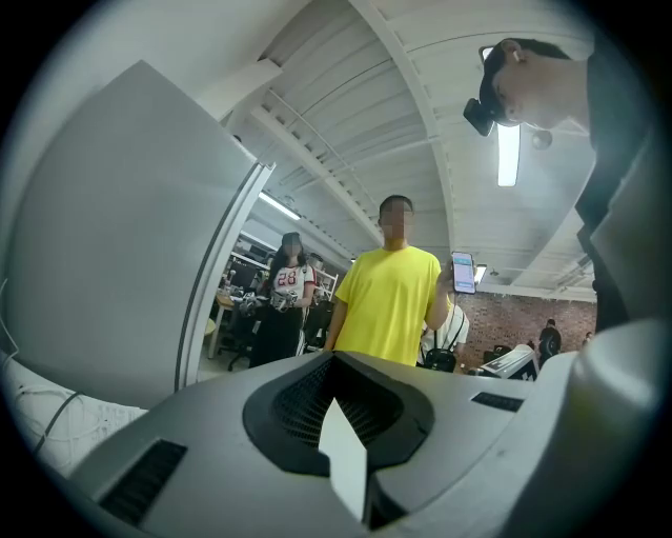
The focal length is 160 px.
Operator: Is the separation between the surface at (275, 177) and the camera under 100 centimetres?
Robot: no
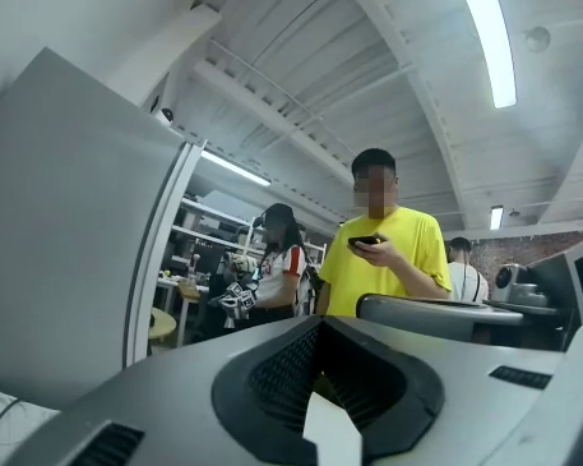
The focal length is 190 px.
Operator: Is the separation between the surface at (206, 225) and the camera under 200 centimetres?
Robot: no
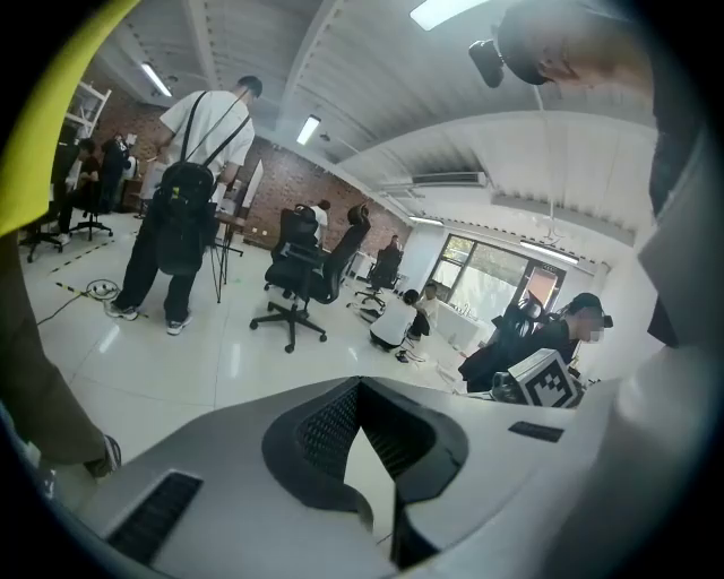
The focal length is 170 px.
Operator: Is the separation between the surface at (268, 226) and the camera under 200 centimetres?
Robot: no
